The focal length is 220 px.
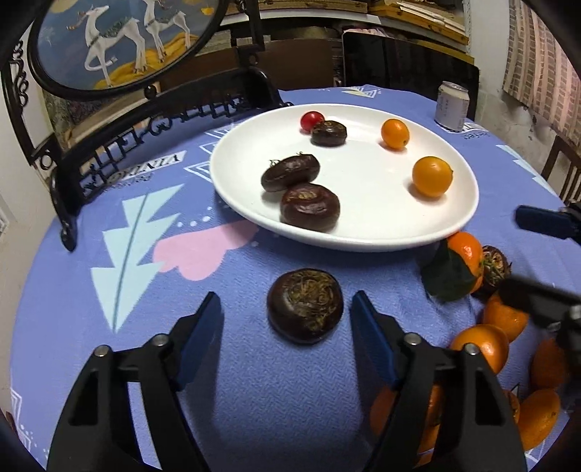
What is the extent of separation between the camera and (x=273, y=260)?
0.151m

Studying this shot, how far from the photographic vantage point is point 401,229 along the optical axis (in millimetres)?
152

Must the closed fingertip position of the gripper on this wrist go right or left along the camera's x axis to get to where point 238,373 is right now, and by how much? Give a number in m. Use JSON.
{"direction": "left", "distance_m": 0.027}

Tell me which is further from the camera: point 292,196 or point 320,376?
point 292,196

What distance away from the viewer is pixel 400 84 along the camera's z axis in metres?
1.584

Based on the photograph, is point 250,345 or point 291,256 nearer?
point 250,345

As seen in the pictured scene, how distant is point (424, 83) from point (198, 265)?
2117 millimetres

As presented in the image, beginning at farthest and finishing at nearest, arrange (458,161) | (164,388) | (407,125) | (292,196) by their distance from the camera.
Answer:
(407,125)
(458,161)
(292,196)
(164,388)

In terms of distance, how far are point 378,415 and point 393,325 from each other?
44mm

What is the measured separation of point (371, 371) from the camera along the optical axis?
0.324 feet

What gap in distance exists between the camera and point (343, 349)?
0.109 meters

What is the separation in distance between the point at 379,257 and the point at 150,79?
0.341 m

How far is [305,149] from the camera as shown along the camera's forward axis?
0.772 ft

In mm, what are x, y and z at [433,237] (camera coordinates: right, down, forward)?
(82, 0, 106)

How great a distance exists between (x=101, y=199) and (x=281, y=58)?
96.4cm

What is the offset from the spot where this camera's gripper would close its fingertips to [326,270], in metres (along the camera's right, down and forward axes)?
(0.026, -0.013, 0.013)

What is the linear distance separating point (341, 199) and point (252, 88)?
283 mm

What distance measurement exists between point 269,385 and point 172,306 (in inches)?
3.24

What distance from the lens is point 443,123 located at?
12.10 inches

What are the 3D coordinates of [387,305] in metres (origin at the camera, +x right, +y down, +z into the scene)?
(0.061, 0.042, 0.123)

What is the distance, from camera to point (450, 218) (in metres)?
0.134

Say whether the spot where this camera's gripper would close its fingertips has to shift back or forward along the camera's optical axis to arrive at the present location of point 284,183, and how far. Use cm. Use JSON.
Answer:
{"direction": "forward", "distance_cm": 2.7}

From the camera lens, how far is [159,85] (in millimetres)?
728

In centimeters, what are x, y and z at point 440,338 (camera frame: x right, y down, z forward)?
(9.4, 6.2, 10.3)

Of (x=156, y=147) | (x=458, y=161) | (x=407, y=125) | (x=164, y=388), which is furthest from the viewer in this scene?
(x=156, y=147)

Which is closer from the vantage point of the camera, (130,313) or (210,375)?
(210,375)

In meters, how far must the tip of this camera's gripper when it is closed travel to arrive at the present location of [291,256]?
0.031
